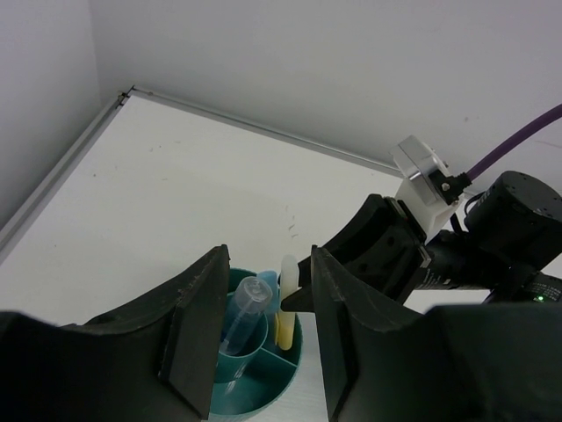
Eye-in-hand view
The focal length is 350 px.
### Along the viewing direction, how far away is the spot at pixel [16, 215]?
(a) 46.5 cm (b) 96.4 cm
a

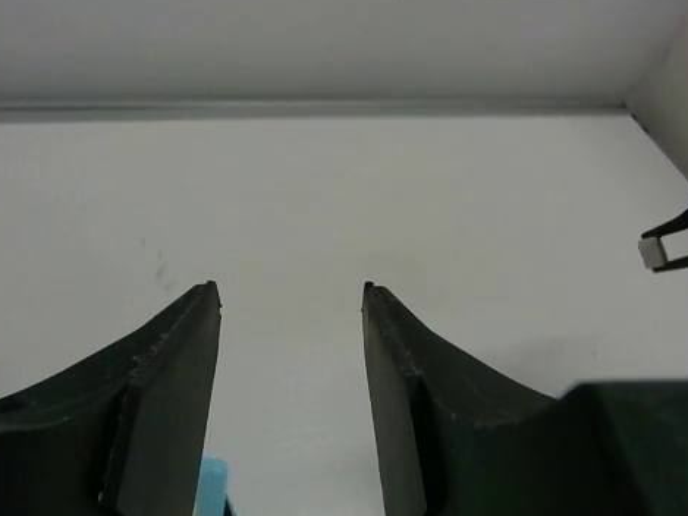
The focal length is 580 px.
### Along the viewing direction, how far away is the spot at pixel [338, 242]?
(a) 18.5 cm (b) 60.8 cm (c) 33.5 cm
b

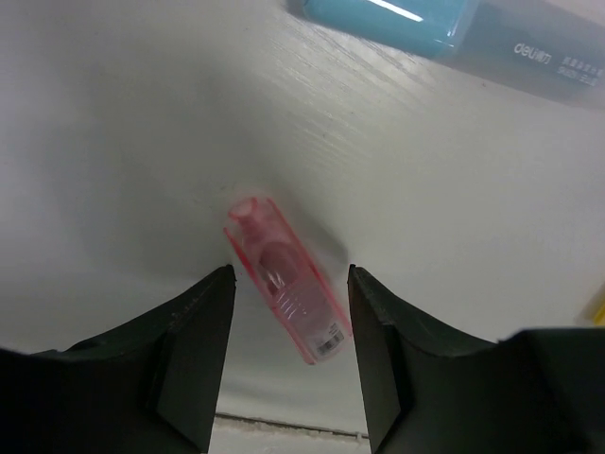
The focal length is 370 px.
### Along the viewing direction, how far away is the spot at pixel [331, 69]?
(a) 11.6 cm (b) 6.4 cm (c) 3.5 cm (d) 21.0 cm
a

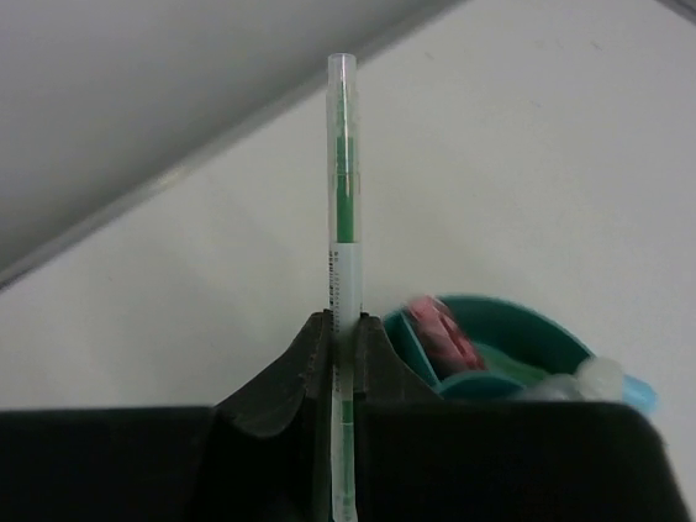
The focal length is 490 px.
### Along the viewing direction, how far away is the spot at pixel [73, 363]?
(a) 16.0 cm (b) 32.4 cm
b

